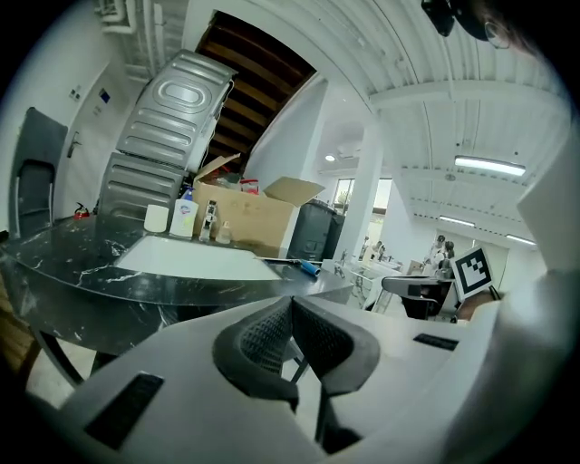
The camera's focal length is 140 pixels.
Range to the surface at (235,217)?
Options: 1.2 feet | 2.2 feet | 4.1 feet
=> 2.2 feet
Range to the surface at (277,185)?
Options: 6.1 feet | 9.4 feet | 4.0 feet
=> 4.0 feet
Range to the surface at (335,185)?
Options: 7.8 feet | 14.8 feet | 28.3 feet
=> 14.8 feet
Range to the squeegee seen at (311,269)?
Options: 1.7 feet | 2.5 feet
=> 1.7 feet
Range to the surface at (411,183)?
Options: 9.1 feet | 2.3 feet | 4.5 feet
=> 9.1 feet
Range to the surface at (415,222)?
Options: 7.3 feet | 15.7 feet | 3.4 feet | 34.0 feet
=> 15.7 feet
